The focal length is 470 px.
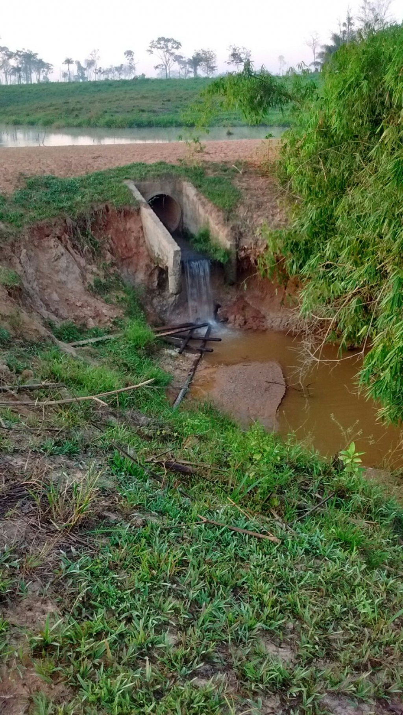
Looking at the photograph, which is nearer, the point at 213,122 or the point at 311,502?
the point at 311,502

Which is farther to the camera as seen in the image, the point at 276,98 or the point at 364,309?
the point at 276,98

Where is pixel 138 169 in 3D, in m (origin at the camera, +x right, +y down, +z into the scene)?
(-1.59, -4.77, 11.89)

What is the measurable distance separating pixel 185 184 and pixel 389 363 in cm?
812

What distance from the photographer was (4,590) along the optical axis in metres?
2.46

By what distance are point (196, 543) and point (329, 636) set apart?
0.97 meters

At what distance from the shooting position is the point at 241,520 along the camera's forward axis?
3516 millimetres

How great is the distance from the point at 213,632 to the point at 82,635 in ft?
2.34

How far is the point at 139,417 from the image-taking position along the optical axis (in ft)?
19.1

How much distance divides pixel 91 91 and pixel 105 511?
45444mm

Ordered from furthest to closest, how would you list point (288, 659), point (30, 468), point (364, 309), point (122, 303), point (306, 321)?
point (122, 303) → point (306, 321) → point (364, 309) → point (30, 468) → point (288, 659)

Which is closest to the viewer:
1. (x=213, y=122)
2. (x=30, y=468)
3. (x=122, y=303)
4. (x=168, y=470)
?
(x=30, y=468)

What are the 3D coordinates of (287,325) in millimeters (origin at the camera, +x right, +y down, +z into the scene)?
(2033, -746, 11039)

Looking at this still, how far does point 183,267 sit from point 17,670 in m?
9.43

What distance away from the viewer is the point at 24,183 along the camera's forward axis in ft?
35.0

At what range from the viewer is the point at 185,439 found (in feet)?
17.2

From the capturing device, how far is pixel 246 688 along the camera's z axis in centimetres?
233

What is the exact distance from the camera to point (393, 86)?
232 inches

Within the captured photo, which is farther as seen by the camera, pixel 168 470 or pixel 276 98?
pixel 276 98

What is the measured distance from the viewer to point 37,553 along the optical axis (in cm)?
274

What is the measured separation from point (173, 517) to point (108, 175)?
1025cm

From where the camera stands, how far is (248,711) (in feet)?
7.20

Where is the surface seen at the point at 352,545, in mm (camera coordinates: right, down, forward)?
(1142, 1422, 3541)
